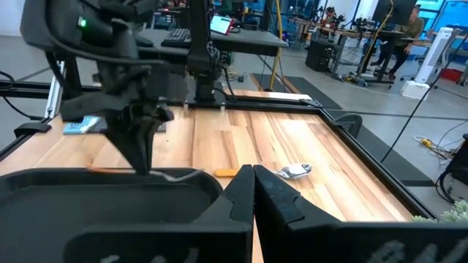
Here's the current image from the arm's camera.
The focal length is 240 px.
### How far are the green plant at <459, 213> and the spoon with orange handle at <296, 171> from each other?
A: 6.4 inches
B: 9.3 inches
B

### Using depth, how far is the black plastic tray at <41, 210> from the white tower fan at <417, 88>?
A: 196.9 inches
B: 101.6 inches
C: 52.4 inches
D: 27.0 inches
A

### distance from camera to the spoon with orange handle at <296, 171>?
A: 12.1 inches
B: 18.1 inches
B

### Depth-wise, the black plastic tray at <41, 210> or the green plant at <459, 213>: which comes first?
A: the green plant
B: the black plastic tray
A

